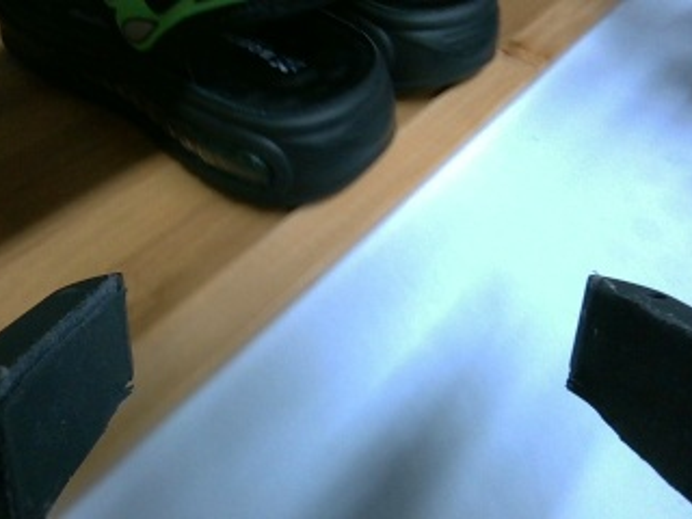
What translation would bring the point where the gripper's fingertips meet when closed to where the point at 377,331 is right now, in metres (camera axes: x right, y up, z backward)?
(0.009, -0.014, -0.029)

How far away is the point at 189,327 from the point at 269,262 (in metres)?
0.031

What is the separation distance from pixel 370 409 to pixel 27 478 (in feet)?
0.291

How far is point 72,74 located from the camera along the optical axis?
160 millimetres

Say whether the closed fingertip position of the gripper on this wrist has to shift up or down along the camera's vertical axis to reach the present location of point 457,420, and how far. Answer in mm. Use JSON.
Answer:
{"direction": "down", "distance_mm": 37}

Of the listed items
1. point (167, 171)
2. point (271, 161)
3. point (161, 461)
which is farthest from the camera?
point (167, 171)

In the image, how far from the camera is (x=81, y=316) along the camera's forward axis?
0.233 feet

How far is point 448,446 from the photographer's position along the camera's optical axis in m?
0.129

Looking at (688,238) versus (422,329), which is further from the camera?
(688,238)

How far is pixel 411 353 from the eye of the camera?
0.464 feet

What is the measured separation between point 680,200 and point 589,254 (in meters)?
0.052

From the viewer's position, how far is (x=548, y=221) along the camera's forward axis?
17.5 centimetres

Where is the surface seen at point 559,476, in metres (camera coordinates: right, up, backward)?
(0.057, -0.058, -0.129)

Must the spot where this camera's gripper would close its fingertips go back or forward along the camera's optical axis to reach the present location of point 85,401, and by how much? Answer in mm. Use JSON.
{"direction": "back", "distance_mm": 42}

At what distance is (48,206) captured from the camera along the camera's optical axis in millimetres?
146

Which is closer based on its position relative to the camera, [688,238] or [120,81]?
[120,81]

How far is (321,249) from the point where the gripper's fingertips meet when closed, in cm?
3.7

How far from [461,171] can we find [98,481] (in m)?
0.155

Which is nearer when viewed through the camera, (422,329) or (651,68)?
(422,329)

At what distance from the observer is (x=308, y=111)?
0.137 m

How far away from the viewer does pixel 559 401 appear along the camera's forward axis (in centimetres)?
14.0

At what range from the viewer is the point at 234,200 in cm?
15.7

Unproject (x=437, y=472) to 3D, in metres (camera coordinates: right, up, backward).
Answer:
(0.024, -0.056, -0.125)

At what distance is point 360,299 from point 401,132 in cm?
6.9

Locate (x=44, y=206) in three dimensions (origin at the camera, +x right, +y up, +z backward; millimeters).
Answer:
(-99, 17, -146)

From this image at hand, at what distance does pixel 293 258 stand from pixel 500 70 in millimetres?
130

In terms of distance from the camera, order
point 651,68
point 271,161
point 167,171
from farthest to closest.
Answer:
1. point 651,68
2. point 167,171
3. point 271,161
